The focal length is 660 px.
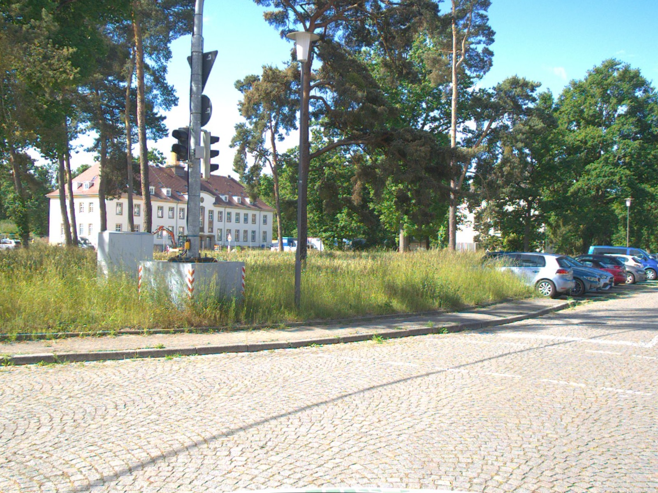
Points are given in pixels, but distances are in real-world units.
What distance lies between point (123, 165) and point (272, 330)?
176 ft

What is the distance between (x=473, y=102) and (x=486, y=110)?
65.0 inches

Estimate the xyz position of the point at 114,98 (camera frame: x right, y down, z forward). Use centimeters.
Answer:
(-1853, -1217, 5716)

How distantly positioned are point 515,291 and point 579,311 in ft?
8.89

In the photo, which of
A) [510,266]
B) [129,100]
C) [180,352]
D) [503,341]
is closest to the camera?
[180,352]

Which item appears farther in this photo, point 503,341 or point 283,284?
point 283,284

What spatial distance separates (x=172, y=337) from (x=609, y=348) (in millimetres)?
6931

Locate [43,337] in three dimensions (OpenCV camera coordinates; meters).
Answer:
(-4.37, 1.33, 10.14)

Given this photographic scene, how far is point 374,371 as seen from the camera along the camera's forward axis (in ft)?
27.1

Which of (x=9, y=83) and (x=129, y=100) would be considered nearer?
(x=9, y=83)

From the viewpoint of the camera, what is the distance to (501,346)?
421 inches

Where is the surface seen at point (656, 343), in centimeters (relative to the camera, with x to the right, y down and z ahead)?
(552, 156, 1124)

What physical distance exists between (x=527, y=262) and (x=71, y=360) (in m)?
17.9

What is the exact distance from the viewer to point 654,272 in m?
42.0

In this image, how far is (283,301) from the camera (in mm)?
13020

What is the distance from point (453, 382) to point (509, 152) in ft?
216

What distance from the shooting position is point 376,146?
26716mm

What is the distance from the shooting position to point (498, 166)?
72957 mm

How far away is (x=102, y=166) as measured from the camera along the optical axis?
5940cm

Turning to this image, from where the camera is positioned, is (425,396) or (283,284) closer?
(425,396)

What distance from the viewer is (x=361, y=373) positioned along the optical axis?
8027 millimetres

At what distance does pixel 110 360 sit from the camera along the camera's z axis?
9.08 meters

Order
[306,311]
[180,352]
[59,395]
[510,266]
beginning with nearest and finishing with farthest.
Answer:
1. [59,395]
2. [180,352]
3. [306,311]
4. [510,266]
